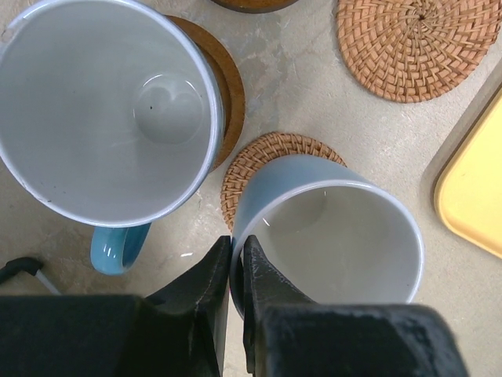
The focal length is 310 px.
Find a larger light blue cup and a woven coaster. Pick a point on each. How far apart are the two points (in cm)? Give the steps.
Larger light blue cup: at (110, 110), depth ≈ 17.0 cm
Woven coaster: at (259, 153), depth ≈ 21.9 cm
Difference across the image ≈ 8.6 cm
Depth difference = 21.9 − 17.0 = 4.9 cm
Straight-line distance = √(difference across the image² + depth difference²) = √(8.6² + 4.9²) = 9.9 cm
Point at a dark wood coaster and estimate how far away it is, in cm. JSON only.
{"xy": [231, 98], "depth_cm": 20.3}
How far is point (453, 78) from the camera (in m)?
0.21
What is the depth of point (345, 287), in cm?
16.7
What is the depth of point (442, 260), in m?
0.25
